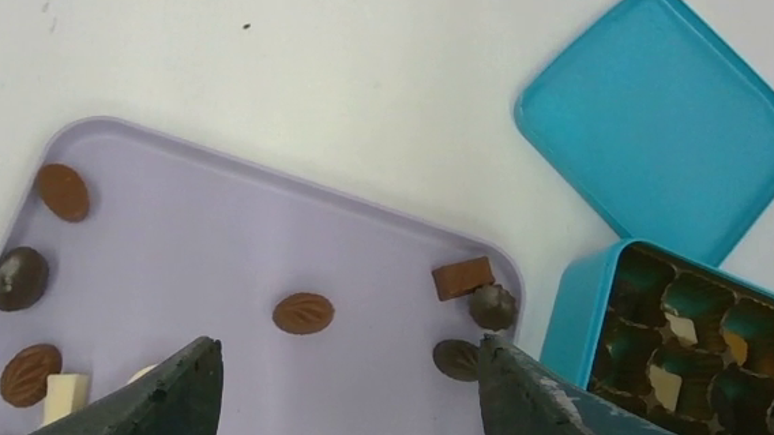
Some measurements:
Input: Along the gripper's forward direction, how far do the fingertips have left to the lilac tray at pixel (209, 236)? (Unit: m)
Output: 0.167 meters
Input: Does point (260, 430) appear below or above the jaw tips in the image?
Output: below
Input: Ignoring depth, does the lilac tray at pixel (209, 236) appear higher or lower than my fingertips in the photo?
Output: higher
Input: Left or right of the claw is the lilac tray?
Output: left
